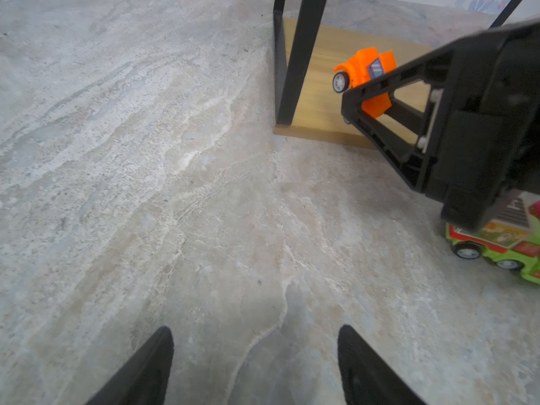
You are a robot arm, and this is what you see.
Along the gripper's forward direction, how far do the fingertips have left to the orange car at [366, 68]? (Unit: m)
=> Estimated 0.112 m.
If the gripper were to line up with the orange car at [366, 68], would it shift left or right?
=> Right, that's it.
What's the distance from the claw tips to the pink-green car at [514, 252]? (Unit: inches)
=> roughly 6.5 in
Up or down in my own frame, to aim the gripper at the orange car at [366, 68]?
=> Go up.
